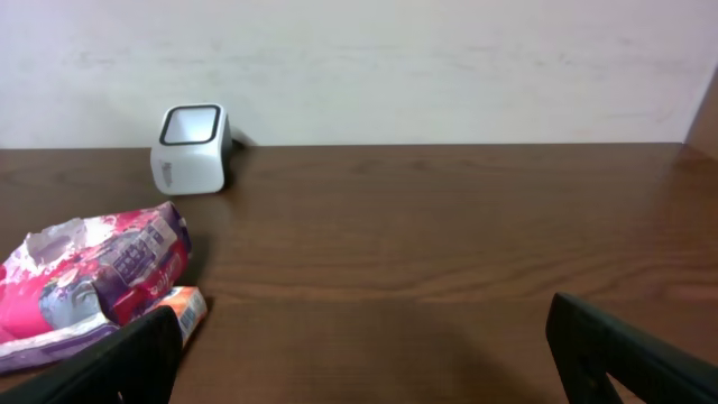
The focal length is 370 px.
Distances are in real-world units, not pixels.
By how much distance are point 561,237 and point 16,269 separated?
1.578ft

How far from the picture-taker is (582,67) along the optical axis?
1.832ft

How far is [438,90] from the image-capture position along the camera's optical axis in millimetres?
576

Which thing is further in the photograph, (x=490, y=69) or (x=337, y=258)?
(x=490, y=69)

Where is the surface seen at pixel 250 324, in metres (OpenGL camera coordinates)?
(-0.087, -0.103, -0.302)

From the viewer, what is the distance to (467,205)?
1.479 feet

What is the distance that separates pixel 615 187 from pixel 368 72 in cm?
38.4

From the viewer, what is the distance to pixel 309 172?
537 mm

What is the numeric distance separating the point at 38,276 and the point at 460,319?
30.8 centimetres

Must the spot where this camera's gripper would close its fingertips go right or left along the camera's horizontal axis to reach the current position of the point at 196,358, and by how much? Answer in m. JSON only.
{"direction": "left", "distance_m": 0.120}

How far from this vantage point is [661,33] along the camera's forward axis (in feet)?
1.752

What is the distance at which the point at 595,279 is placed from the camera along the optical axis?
13.31 inches

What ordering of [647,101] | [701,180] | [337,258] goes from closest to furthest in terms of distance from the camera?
[337,258]
[701,180]
[647,101]

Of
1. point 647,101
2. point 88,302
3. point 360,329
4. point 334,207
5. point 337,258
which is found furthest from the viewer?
point 647,101

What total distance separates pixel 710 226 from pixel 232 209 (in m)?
0.559

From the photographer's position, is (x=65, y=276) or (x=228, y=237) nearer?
(x=65, y=276)

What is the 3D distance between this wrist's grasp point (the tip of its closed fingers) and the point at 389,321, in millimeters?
218

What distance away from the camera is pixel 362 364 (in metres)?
0.268

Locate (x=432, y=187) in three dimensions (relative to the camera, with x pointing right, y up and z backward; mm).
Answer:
(103, 17, -491)

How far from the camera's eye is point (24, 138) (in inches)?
24.41

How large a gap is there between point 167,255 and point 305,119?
358 millimetres

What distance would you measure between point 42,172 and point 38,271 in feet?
1.347

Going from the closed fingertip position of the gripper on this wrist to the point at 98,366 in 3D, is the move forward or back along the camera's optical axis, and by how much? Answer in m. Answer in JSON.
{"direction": "back", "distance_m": 0.028}

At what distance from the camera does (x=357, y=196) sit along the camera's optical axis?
474mm

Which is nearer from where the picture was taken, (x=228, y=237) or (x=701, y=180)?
(x=228, y=237)

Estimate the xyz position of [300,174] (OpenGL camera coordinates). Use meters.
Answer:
(-0.081, 0.038, -0.530)

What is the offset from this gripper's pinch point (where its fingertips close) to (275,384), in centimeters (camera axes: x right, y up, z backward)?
(-5.7, -9.5, -16.2)
